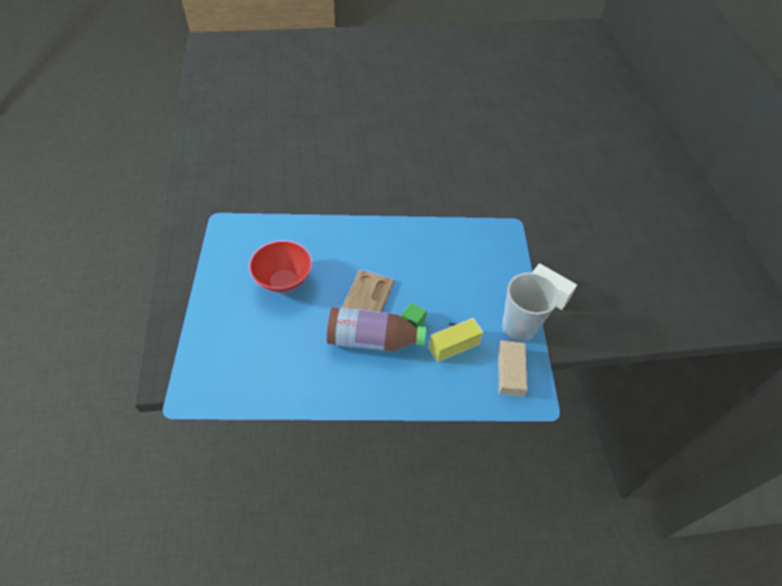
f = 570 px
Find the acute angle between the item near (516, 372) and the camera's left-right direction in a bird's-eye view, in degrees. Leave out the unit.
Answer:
84
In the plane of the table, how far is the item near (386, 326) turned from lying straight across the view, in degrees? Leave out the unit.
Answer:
6
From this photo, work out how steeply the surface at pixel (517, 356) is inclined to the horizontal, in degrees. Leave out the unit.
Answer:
0
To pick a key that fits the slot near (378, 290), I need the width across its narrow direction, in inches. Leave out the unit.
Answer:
0.6
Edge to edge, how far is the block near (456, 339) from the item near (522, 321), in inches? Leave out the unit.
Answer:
1.9
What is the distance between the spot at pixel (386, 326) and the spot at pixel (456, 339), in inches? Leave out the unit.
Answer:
4.7
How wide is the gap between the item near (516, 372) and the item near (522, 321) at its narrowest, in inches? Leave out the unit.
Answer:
0.5
